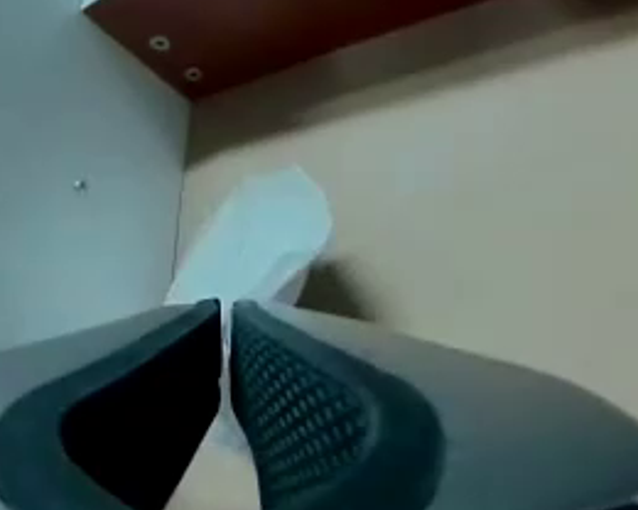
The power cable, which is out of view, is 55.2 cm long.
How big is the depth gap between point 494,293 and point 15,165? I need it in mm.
About 51 mm.
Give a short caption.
Gripper closing on a whitish object
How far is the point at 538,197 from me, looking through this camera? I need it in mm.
The camera is 171 mm from the point at 538,197.
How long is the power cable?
The power cable is 55.2 cm long.
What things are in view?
Two gripper fingers, a whitish translucent object, a tan surface, a pale side panel and a dark red panel.
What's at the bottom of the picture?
Gripper fingers
